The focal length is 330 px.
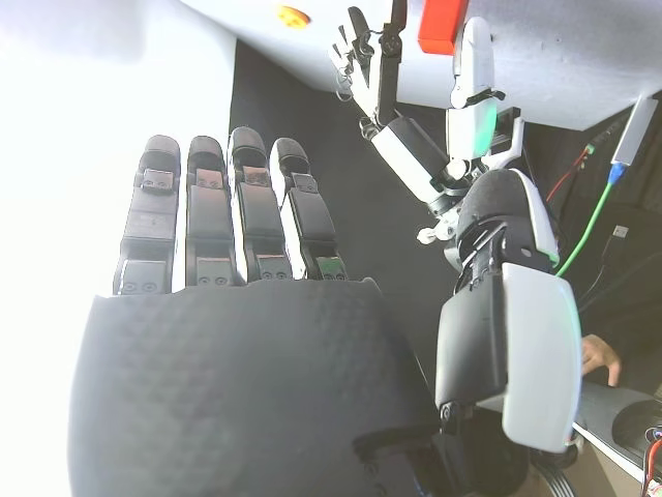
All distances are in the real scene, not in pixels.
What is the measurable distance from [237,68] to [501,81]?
514 mm

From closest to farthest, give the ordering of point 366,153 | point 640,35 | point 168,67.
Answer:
point 640,35 < point 168,67 < point 366,153

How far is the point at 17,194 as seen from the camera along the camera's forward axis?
36.6cm

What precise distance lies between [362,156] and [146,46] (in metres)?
0.641

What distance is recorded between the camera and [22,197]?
371 millimetres

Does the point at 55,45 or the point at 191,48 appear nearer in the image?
the point at 55,45

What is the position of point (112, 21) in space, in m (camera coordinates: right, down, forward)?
(-0.306, -0.340, 0.430)

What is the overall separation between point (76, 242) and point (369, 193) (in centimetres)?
77.2

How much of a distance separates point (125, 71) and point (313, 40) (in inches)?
12.64

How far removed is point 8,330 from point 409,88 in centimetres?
81.5

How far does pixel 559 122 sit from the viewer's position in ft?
2.229

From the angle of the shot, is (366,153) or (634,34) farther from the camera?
(366,153)

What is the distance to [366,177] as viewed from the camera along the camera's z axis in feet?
3.319

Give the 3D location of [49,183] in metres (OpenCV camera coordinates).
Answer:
(-0.356, -0.104, 0.395)

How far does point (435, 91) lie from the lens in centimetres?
69.6

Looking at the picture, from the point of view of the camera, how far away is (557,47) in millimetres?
399

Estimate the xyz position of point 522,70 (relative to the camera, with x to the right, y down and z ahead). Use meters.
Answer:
(0.295, -0.303, 0.491)

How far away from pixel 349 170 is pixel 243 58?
426 millimetres

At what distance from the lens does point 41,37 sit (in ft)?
1.176

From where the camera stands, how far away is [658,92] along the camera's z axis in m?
0.446

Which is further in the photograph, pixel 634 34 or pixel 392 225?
pixel 392 225

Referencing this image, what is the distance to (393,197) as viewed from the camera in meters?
1.025

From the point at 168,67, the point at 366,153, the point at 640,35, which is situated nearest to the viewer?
the point at 640,35
